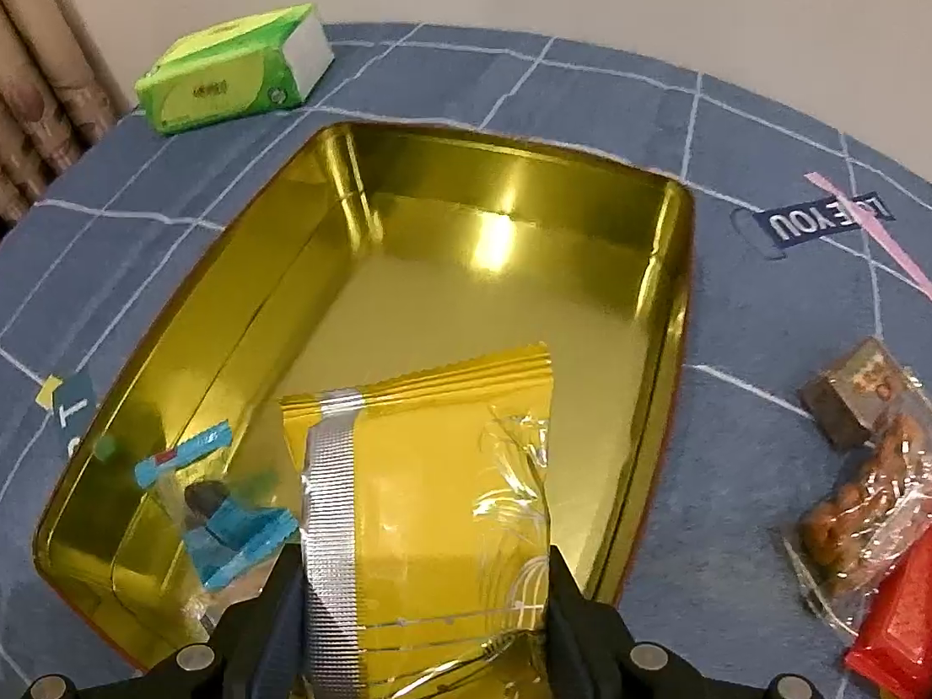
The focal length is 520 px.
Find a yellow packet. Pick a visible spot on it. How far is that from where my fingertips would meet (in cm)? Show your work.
Where the fingertips would meet: at (422, 570), depth ≈ 12.9 cm
Yellow packet: at (422, 470), depth ≈ 11.3 cm
Forward = object depth - fingertip depth = 11.3 - 12.9 = -1.6 cm
Right of the fingertips ≈ 0.0 cm
Down from the fingertips ≈ -2.7 cm
Distance = sqrt(forward^2 + right^2 + down^2) = sqrt((-1.6)^2 + 0.0^2 + (-2.7)^2) = 3.1 cm
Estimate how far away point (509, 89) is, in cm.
30.0
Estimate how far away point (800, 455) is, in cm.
16.8
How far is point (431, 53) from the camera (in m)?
0.339
